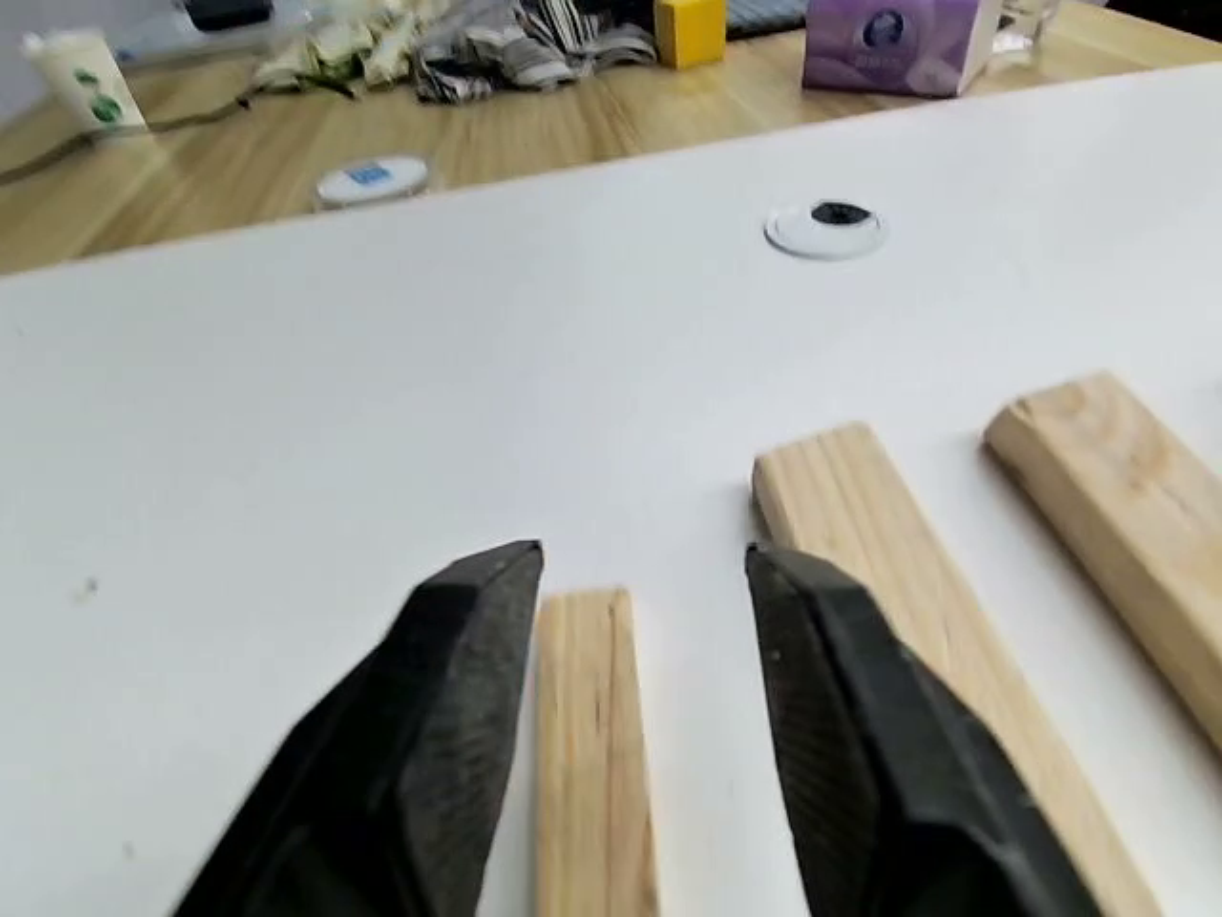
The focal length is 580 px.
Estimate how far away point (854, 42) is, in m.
0.410
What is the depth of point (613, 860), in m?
0.115
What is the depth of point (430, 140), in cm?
44.5
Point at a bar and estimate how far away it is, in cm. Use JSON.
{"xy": [592, 767], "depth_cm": 12.7}
